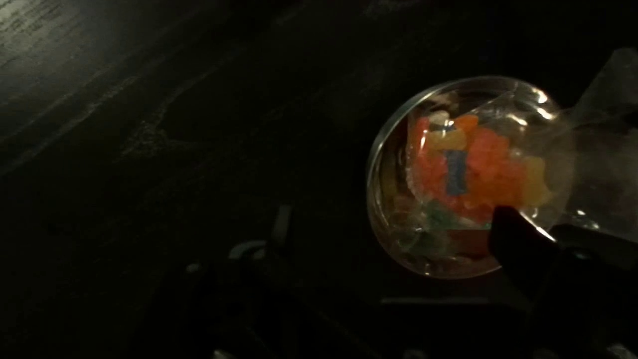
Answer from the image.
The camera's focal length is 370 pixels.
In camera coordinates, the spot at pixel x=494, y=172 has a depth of 21.5 centimeters.
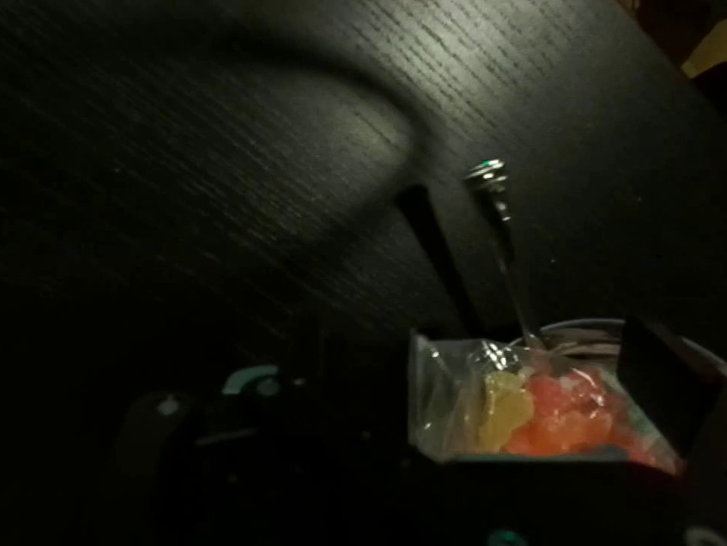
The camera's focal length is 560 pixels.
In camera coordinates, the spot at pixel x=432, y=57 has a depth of 22.2 centimeters.
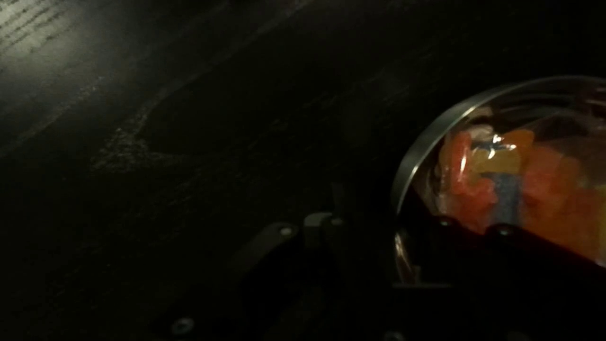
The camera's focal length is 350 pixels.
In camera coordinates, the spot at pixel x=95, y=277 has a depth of 20.3 centimeters.
